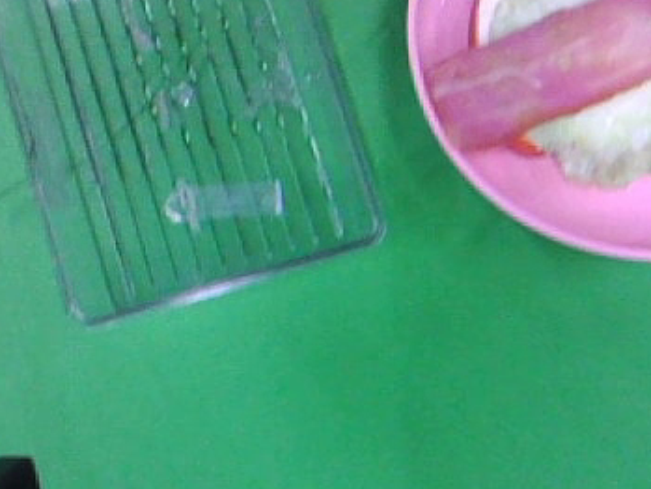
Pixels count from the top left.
How far into the scene is the surface at (318, 58), counting from the camera?
(A) 43.6 cm
(B) 81.5 cm
A

I'm wondering how far the surface at (457, 398) is from the surface at (633, 419).
(A) 2.2 cm
(B) 7.9 cm
(C) 4.2 cm
B

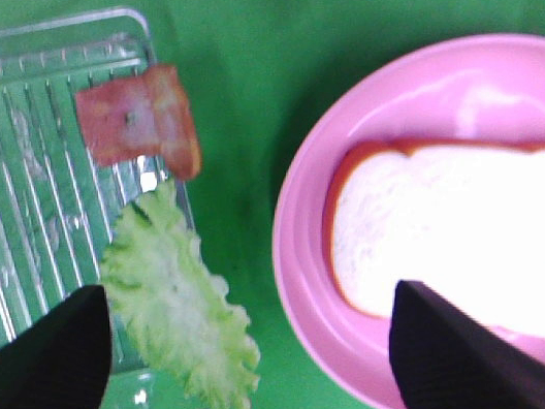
How far into the scene is the surface at (492, 335), counting from the camera?
(A) 4.9 cm
(B) 9.6 cm
B

I'm wondering how far the surface at (433, 38) is from the surface at (469, 162).
(A) 4.7 cm
(B) 3.2 cm
(C) 6.8 cm
C

